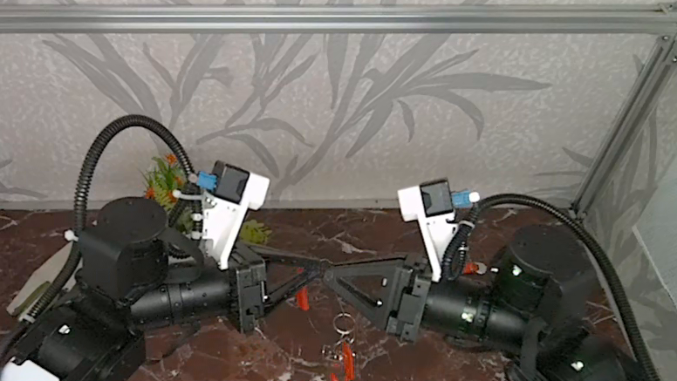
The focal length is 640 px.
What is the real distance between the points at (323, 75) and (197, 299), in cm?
63.2
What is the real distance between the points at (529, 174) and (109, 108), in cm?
79.9
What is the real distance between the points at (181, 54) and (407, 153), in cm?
45.6
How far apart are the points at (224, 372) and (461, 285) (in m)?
0.503
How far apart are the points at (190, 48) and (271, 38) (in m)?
0.131
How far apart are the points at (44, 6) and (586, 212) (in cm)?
105.9
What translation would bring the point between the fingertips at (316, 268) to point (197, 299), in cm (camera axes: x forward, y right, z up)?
-6.1, -11.2, -2.8
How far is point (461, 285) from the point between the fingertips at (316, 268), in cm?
13.8
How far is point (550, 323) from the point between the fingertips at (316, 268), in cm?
21.5
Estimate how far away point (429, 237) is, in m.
0.594
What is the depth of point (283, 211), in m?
1.249
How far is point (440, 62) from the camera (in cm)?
106.4
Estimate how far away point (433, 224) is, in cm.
59.9
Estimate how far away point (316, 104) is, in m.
1.121
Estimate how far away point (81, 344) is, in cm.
51.2
